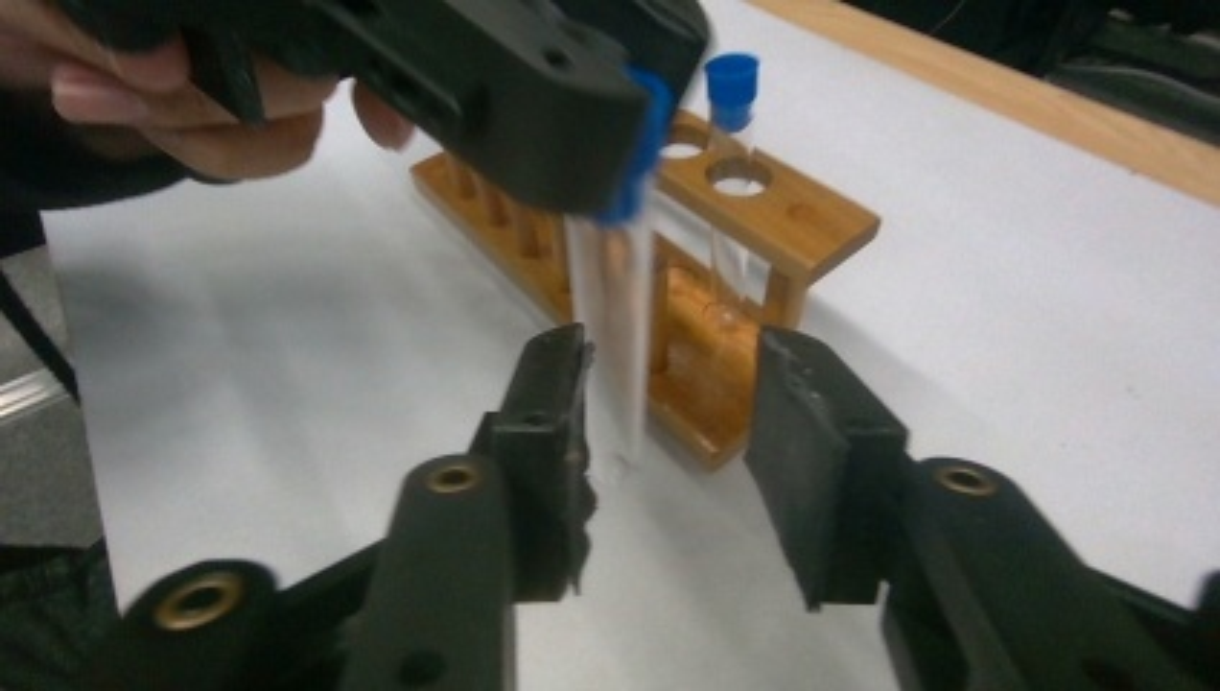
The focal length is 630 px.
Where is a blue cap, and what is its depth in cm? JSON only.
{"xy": [729, 70], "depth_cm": 18.8}
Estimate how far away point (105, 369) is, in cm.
28.8
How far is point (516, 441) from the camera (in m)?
0.074
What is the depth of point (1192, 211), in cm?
31.6
